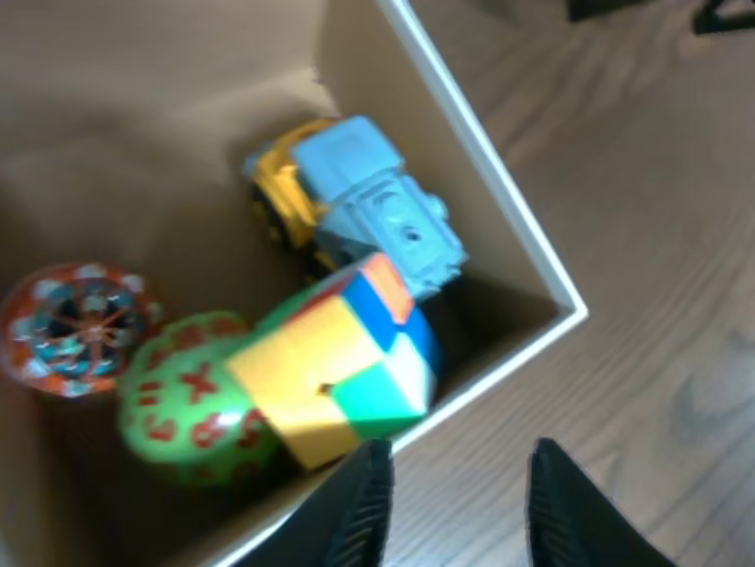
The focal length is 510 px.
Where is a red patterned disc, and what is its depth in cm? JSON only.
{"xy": [73, 322], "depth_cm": 18.4}
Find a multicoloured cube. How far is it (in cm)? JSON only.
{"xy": [343, 363], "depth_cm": 16.0}
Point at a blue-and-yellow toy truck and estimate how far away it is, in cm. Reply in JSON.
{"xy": [362, 199], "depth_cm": 20.4}
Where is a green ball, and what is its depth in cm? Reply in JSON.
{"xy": [180, 400], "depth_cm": 16.9}
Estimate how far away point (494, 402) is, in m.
0.28
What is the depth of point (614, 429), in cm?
30.8
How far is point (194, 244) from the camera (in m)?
0.24
